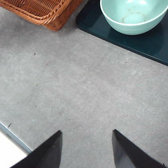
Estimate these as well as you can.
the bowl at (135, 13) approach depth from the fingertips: 293mm
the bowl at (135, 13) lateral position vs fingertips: 98mm to the right
